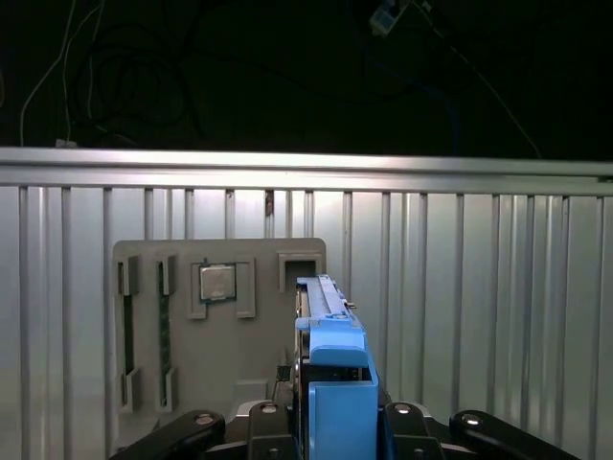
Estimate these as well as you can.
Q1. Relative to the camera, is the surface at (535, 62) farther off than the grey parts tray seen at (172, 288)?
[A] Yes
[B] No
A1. A

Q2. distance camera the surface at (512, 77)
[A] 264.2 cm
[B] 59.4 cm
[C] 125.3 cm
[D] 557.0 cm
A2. C

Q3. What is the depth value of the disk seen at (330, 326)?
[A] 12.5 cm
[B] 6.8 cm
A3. A

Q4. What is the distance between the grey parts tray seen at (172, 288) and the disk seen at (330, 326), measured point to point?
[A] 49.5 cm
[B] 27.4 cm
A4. B

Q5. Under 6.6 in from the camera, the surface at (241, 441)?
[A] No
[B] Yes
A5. B

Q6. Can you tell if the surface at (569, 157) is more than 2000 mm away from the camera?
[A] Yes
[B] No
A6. B

